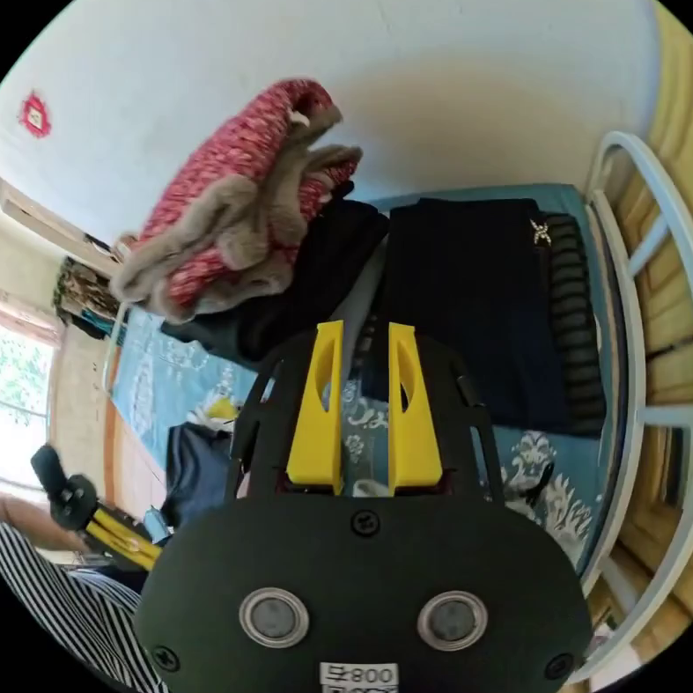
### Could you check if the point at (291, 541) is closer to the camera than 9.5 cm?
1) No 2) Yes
2

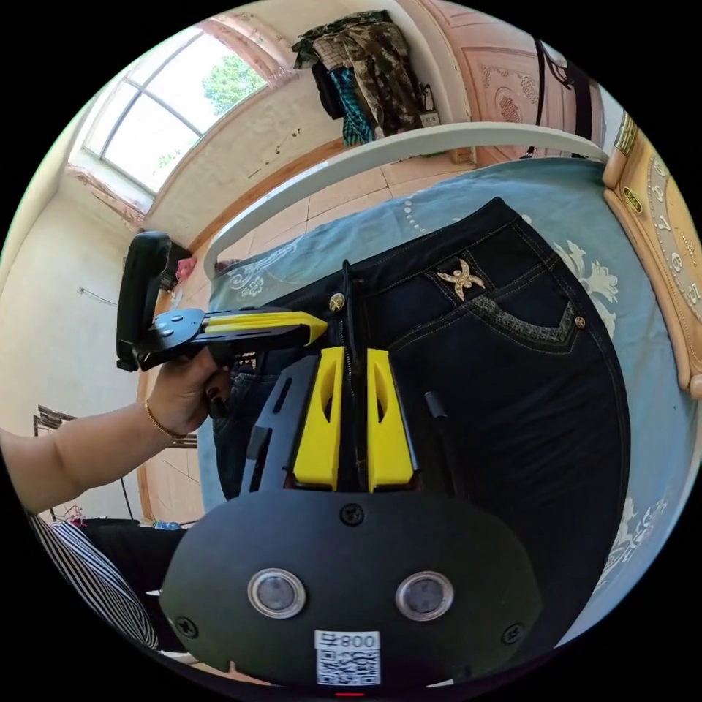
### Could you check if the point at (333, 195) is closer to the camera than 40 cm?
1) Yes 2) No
2

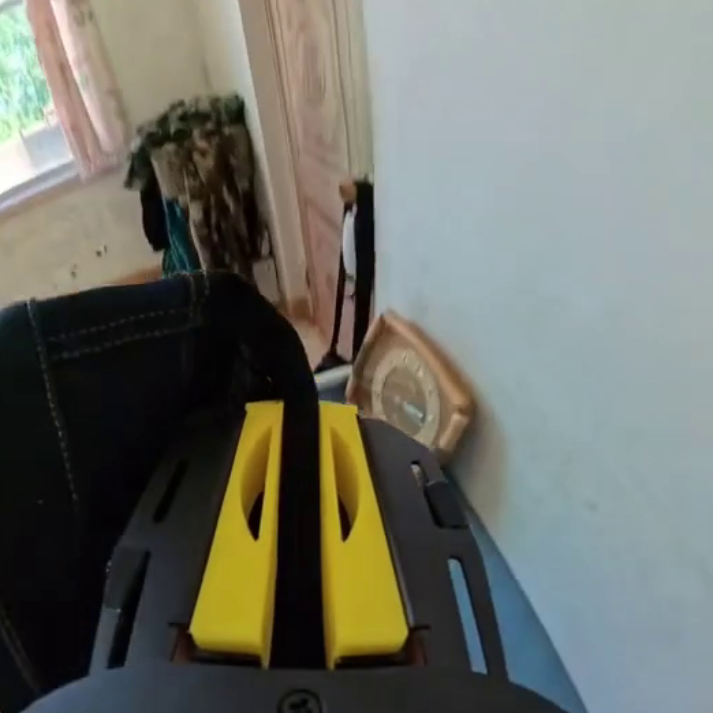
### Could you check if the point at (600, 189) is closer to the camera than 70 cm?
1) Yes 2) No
1

